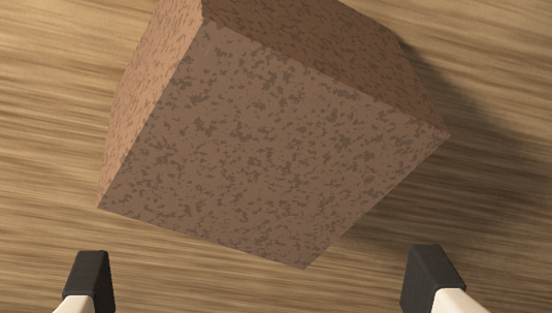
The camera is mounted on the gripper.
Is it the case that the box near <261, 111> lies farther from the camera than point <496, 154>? nope
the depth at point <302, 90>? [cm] 15.2 centimeters
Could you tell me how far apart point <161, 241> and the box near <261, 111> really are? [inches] 6.8 inches
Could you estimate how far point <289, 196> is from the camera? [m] 0.183 meters
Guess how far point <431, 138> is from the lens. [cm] 17.2 centimeters
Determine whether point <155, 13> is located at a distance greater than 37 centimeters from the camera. nope
